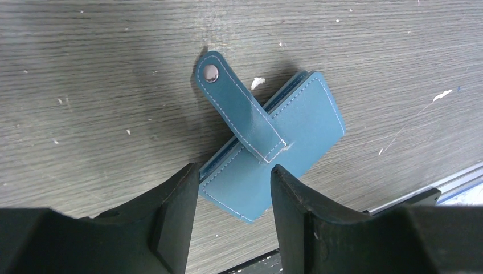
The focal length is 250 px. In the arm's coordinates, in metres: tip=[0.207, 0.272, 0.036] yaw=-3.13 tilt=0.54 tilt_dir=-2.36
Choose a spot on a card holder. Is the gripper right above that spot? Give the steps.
Card holder: pixel (287, 131)
Going straight down, the gripper lands at: (230, 165)
Error right in the picture ≈ 0.039 m
Error up in the picture ≈ 0.017 m
Picture right, in the arm's axes = (cos(yaw), sin(yaw)) = (cos(-3.13), sin(-3.13)) = (-1.000, -0.012)
Picture up, in the arm's axes = (-sin(yaw), cos(yaw)) = (0.012, -1.000)
Move = error right × picture right + error up × picture up = 0.039 × (-1.000, -0.012) + 0.017 × (0.012, -1.000) = (-0.039, -0.017) m
New position = tip + move = (0.207, 0.272) + (-0.039, -0.017) = (0.168, 0.255) m
Distance to move = √((-0.039)² + (-0.017)²) = 0.043 m
Lined up (within 0.02 m)? 0.043 ≥ 0.02, so no
